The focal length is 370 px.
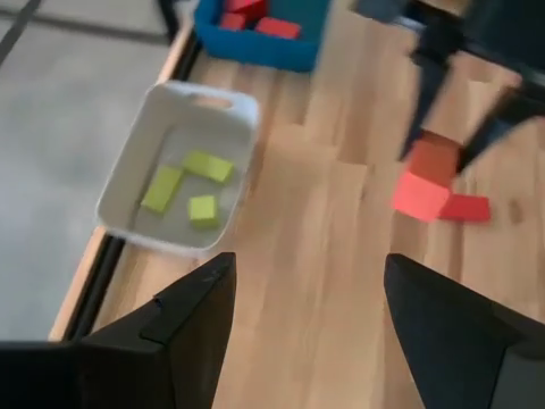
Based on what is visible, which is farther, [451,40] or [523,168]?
[523,168]

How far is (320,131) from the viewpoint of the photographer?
1.670ft

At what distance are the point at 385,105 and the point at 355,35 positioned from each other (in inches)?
5.39

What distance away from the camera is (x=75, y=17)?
1812mm

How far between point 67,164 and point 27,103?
39.5 centimetres

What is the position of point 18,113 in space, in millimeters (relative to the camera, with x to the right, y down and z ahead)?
(-1087, -392, 1602)

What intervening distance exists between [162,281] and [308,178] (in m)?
0.22

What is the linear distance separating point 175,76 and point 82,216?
1043mm

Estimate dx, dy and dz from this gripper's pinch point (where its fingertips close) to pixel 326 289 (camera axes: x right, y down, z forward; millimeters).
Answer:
(50, 79, 319)

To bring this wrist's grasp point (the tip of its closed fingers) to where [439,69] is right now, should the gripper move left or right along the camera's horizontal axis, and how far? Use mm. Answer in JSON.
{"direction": "right", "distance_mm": 95}

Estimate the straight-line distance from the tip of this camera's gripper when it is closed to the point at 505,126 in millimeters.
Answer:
202

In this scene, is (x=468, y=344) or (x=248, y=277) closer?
(x=468, y=344)

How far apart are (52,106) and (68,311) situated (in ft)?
4.87

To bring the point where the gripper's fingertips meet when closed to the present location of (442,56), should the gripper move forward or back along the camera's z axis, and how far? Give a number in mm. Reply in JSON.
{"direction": "forward", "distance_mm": 125}

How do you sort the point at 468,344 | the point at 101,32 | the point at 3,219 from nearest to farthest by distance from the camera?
1. the point at 468,344
2. the point at 3,219
3. the point at 101,32

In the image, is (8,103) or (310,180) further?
(8,103)

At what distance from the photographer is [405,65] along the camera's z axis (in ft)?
1.79

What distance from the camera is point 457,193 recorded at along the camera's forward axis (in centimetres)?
45.0

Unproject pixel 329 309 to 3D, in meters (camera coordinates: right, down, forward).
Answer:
(0.066, 0.121, 0.419)

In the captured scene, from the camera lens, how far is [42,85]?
165.3 centimetres

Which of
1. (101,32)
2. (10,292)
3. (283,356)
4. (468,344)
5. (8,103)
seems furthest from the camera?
(101,32)

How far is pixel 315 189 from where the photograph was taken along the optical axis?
1.562ft

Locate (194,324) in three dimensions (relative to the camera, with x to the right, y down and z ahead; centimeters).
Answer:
(-1.5, 2.3, 7.0)

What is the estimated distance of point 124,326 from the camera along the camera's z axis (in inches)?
2.53

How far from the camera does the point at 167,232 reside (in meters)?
0.46

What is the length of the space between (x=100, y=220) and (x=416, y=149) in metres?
0.31

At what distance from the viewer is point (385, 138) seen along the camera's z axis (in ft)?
1.64
